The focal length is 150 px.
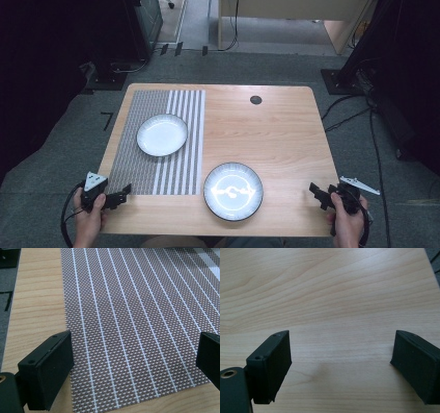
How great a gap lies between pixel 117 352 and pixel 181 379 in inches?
1.82

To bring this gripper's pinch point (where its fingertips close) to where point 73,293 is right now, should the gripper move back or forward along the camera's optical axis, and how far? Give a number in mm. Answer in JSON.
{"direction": "forward", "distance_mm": 19}

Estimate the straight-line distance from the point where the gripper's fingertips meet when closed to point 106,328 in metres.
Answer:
0.023

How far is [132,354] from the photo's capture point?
0.104m

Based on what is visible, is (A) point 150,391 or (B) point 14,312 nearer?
(A) point 150,391

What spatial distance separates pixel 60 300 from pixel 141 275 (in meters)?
0.079

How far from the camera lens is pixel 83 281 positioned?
139mm

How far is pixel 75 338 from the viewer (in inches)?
4.36

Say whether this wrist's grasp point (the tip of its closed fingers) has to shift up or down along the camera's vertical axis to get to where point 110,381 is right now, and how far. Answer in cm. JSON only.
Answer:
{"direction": "down", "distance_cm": 2.5}

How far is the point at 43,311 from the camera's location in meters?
0.123

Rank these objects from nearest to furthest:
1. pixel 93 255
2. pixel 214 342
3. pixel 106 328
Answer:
pixel 214 342 → pixel 106 328 → pixel 93 255

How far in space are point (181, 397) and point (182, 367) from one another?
2.0cm

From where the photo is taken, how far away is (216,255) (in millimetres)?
163

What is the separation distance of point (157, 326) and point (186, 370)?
0.124 ft

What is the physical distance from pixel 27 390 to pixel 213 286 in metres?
0.169

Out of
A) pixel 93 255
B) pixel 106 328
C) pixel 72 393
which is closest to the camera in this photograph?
pixel 72 393

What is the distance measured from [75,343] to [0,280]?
126.7 cm

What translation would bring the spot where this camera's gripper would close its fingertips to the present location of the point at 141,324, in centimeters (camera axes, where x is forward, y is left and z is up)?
(0.4, -0.6, 1.3)

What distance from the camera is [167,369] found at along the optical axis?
9.8cm

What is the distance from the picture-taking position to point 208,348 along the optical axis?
7.6 centimetres

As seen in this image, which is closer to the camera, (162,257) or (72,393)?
(72,393)

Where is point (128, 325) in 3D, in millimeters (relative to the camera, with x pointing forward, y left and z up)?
(115, -15, 3)

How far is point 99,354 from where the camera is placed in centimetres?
10.4

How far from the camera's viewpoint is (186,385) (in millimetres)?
93

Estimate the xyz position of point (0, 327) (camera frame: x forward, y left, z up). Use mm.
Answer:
(897, 619, 18)

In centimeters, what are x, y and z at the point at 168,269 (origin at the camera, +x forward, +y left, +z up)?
(15.0, -6.1, 6.4)
